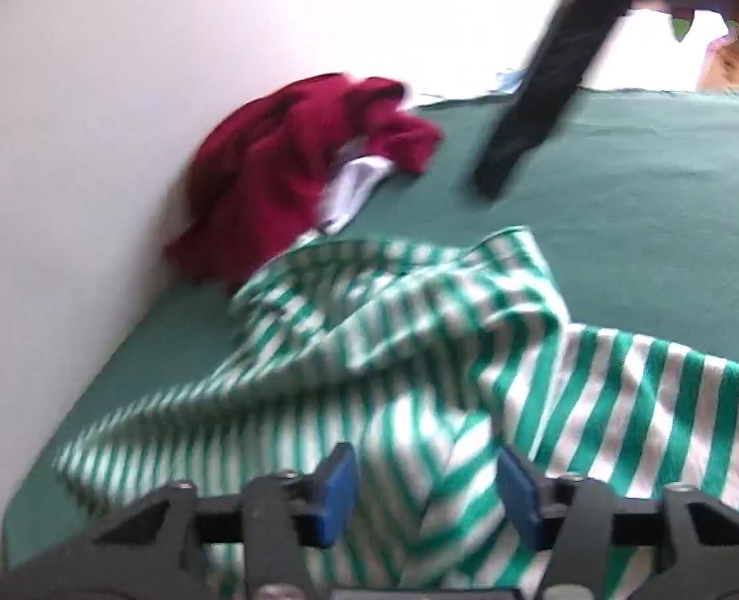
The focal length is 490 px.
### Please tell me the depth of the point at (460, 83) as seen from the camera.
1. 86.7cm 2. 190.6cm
1

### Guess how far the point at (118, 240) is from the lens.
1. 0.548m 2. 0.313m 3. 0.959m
1

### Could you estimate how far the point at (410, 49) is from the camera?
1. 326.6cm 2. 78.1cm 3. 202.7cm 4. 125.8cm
2

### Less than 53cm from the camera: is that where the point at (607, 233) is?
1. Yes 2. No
1

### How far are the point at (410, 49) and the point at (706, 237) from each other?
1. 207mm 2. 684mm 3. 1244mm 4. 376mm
2

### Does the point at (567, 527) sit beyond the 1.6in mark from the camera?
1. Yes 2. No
1

